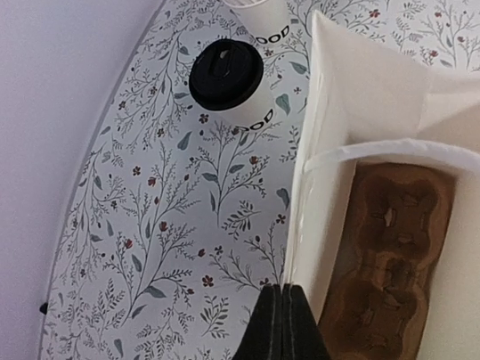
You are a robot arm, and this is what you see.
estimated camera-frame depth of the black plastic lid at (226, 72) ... 313 mm
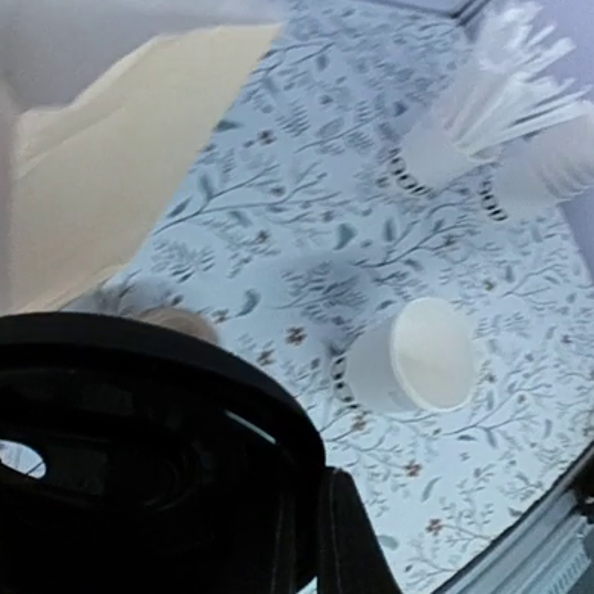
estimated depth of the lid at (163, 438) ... 85 mm
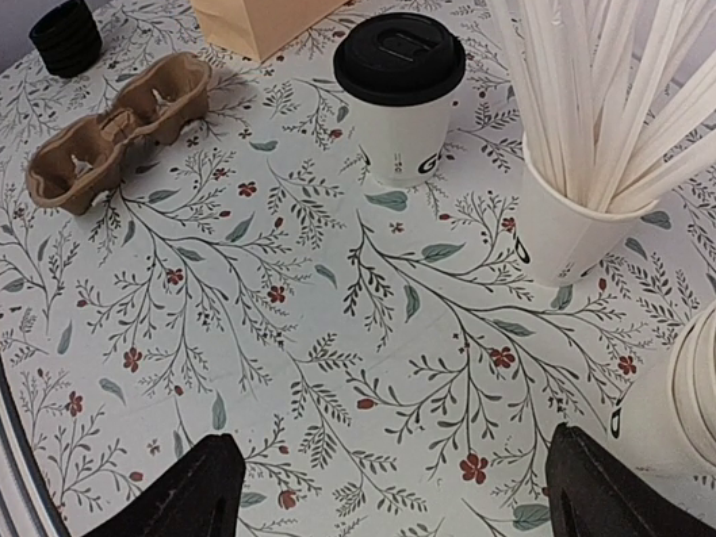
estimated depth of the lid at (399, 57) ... 277 mm
